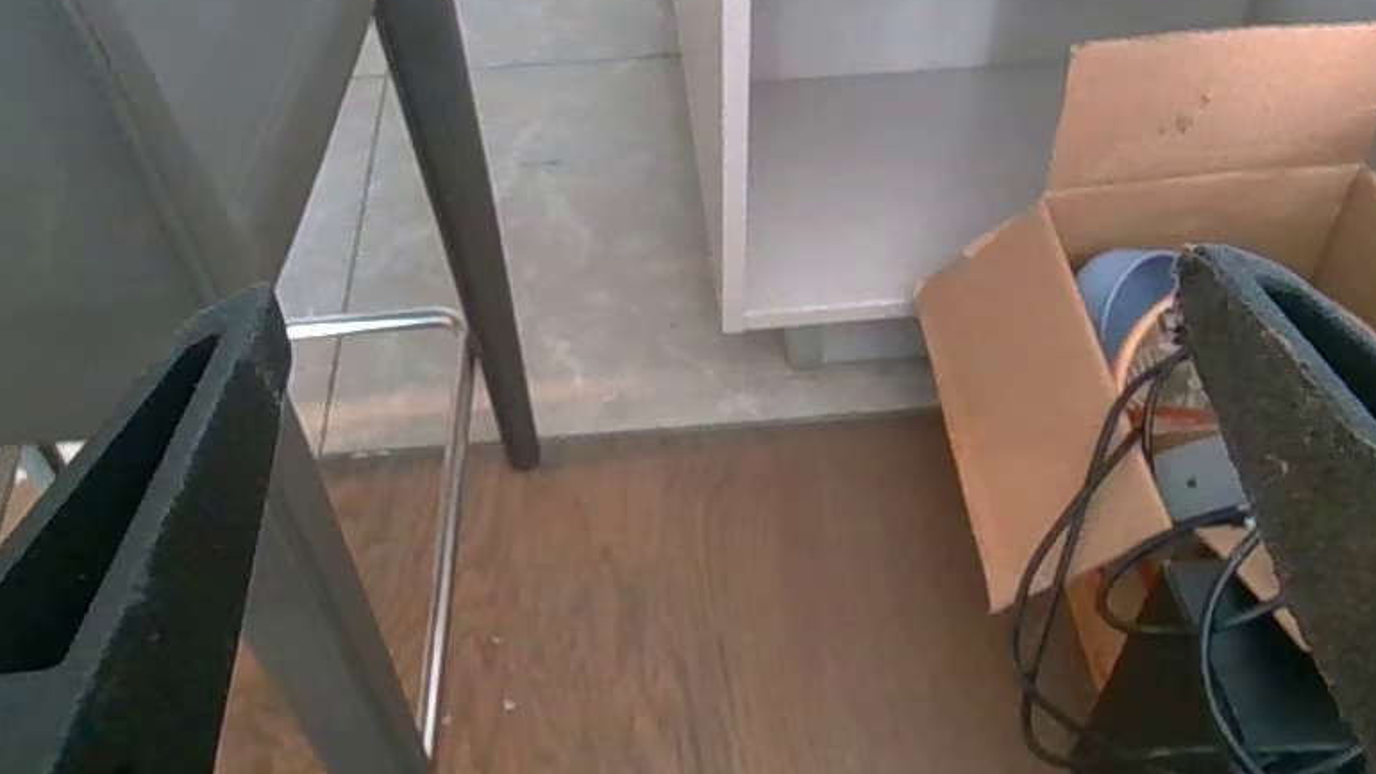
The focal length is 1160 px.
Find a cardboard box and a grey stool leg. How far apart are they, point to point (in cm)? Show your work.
Cardboard box: at (1216, 136), depth ≈ 80.7 cm
Grey stool leg: at (310, 622), depth ≈ 40.0 cm
Offset in the image plane ≈ 56.4 cm
Depth offset = 80.7 - 40.0 = 40.7 cm
Distance = √(offset in the image plane² + depth offset²) = √(56.4² + 40.7²) = 69.6 cm
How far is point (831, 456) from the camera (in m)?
0.978
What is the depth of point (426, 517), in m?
0.947
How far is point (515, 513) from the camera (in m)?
0.950
